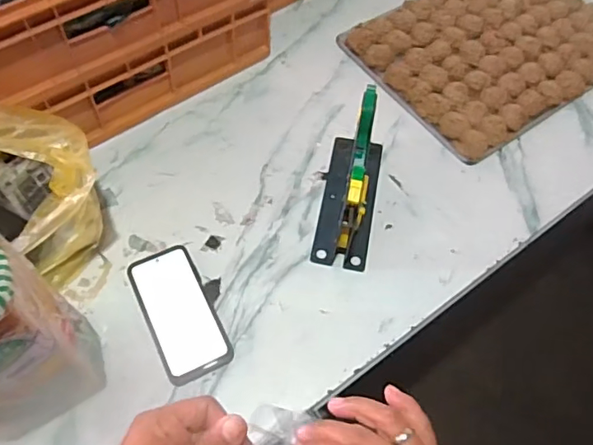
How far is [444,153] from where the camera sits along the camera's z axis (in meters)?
0.826

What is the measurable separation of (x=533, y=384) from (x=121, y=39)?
1.379 meters

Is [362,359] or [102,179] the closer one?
[362,359]

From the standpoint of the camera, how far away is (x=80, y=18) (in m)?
0.644

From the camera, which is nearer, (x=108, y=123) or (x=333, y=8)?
(x=108, y=123)

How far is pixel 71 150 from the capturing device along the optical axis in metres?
0.550

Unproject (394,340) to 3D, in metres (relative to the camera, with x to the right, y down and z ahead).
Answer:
(0.121, 0.145, 0.661)

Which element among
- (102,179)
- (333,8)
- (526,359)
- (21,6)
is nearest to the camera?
(21,6)

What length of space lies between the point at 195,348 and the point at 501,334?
1143mm

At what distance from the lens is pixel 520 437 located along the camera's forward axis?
1.490 m

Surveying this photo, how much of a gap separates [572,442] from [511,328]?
0.335 meters

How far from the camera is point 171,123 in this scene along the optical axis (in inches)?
33.21

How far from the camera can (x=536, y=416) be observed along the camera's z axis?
149.3cm

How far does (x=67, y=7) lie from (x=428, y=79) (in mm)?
557

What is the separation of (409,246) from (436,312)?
0.099 metres

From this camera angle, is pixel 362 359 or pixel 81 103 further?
pixel 81 103

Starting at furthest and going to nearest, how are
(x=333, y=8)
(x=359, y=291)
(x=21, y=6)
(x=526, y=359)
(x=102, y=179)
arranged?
(x=526, y=359), (x=333, y=8), (x=102, y=179), (x=359, y=291), (x=21, y=6)

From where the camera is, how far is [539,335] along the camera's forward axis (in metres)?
1.514

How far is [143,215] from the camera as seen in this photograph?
74.8 centimetres

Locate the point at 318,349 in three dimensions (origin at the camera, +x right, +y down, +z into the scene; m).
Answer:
(0.027, 0.155, 0.654)

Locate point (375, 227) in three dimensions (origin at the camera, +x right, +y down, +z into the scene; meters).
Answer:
(0.110, 0.006, 0.746)

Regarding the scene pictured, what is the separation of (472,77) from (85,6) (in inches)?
23.83

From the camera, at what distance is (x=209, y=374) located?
62.9 centimetres
